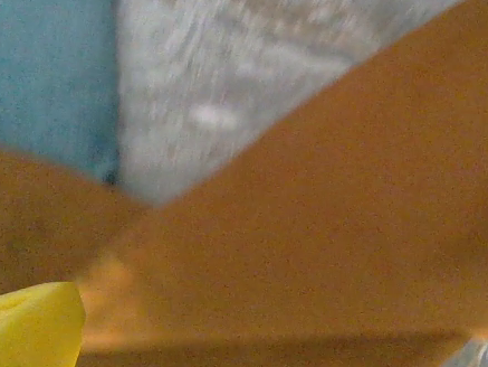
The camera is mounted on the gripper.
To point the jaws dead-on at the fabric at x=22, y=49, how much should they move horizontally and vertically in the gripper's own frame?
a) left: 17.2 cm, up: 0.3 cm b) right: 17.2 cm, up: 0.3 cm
a
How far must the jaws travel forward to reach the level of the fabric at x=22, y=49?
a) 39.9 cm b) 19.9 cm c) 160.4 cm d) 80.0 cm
b
